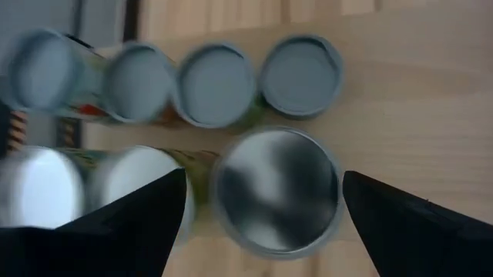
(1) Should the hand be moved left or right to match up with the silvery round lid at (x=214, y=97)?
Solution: left
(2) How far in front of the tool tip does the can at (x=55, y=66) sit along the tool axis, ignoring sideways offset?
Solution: 95 millimeters
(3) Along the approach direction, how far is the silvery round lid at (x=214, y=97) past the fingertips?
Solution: 86 millimeters
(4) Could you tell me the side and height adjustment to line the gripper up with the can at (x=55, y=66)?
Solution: left by 154 millimeters, up by 45 millimeters
